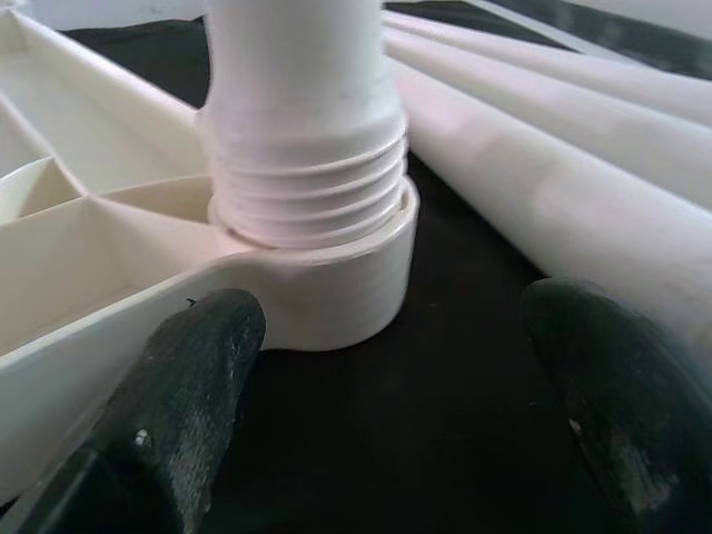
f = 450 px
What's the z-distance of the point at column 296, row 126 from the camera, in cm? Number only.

8.8

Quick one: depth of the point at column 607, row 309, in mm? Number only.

77

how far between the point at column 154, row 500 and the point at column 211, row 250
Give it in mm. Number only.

66

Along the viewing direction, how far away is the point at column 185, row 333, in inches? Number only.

2.9

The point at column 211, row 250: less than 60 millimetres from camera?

no

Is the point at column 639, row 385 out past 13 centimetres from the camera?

no

